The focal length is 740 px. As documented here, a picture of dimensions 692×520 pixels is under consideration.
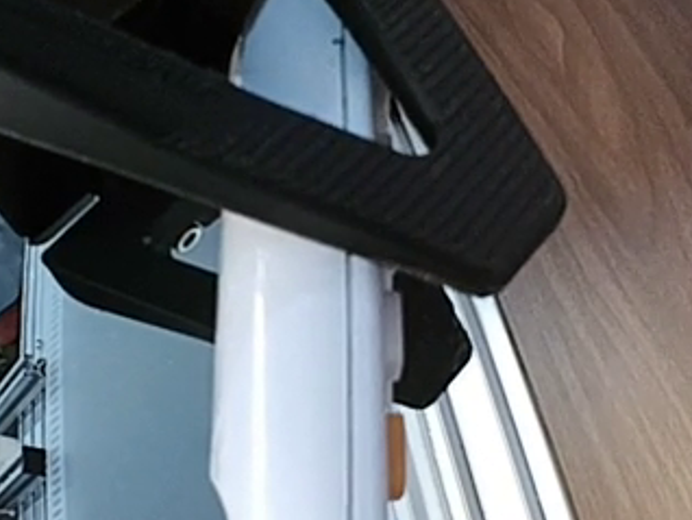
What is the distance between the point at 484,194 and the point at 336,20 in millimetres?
29

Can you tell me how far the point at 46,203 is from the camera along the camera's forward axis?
120mm

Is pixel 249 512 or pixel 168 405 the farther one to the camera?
pixel 168 405

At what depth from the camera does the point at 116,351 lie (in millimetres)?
612

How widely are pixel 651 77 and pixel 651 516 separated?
191 mm

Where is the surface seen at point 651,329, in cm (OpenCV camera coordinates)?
(12.5, 2.7, 28.3)

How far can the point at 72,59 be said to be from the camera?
0.068 m

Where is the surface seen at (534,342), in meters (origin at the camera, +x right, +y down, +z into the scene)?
(0.085, 0.036, 0.323)

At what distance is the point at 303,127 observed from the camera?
73 millimetres

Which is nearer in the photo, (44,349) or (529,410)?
(529,410)

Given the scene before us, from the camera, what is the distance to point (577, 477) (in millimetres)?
286

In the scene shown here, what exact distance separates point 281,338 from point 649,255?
10.09 inches

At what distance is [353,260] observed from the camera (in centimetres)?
7.9

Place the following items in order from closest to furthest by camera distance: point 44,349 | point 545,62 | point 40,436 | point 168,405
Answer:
point 545,62 → point 168,405 → point 40,436 → point 44,349

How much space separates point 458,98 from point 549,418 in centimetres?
25.2

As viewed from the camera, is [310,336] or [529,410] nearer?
[310,336]

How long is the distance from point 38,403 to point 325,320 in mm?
743

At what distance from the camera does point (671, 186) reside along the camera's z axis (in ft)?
0.962

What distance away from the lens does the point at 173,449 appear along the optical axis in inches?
19.81

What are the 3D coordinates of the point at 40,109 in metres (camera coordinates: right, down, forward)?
(-0.031, -0.016, 0.071)

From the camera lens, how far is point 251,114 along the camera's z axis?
7.2 centimetres

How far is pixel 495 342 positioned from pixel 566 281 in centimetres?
4.5

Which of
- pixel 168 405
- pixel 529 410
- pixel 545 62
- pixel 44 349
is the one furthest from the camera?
pixel 44 349
